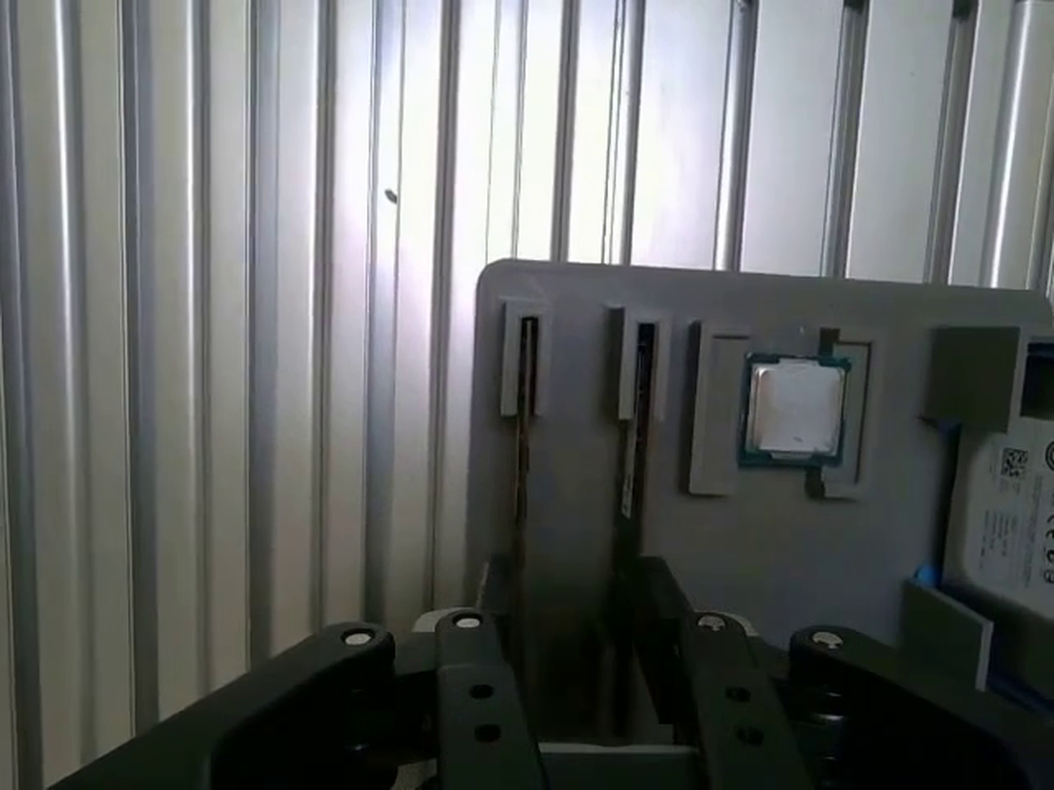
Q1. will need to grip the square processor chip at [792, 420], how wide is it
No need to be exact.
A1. 3 cm.

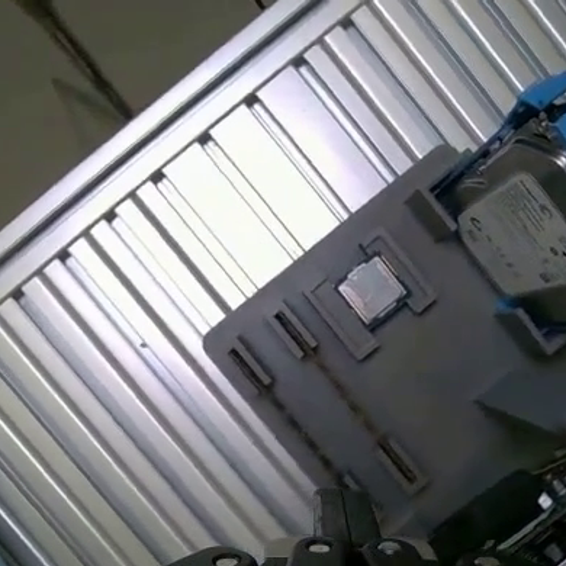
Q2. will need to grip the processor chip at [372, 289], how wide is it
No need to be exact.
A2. 3 cm.

